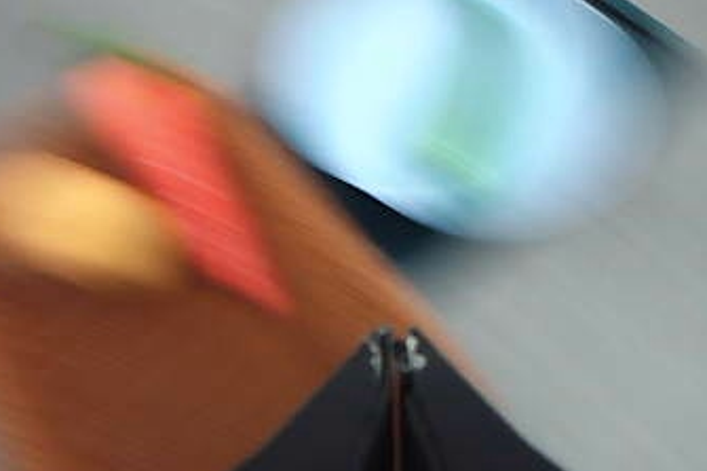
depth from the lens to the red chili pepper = 52.8 cm.
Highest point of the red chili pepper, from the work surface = 7.9 cm.
